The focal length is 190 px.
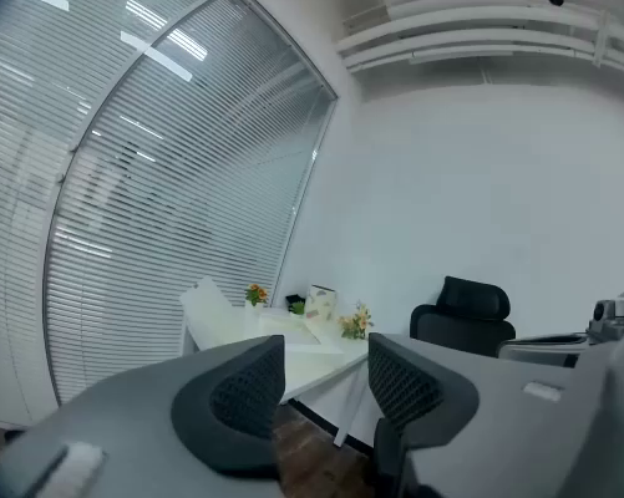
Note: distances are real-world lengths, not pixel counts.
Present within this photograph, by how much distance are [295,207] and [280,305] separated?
2.021ft

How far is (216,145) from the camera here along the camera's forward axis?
727mm

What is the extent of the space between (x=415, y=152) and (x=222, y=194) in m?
1.17

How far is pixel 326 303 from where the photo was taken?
1060 millimetres

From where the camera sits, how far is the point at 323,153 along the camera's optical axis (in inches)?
47.65

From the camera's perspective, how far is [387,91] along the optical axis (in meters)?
1.28

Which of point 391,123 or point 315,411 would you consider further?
point 391,123

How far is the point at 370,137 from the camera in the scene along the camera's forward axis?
1279 millimetres

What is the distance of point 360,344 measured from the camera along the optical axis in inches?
31.19

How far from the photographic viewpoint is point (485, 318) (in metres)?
0.57

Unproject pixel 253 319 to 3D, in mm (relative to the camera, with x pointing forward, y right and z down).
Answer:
(818, -268, 319)

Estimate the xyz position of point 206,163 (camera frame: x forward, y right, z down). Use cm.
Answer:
(71.9, -46.1, -36.1)

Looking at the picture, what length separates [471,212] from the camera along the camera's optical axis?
2.510 ft

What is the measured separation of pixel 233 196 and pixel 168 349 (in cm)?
75.3

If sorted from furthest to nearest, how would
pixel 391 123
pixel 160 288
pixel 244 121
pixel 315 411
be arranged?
1. pixel 391 123
2. pixel 315 411
3. pixel 244 121
4. pixel 160 288

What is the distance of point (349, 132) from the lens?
1390mm

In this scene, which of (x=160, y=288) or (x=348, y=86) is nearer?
(x=160, y=288)

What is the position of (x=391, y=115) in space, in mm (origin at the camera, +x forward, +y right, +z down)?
(1206, 612, -1067)

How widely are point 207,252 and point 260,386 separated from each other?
857 millimetres

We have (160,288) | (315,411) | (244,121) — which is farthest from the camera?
(315,411)

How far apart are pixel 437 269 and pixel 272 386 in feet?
3.26

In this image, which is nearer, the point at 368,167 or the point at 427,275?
the point at 427,275

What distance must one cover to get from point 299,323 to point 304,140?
107.6cm
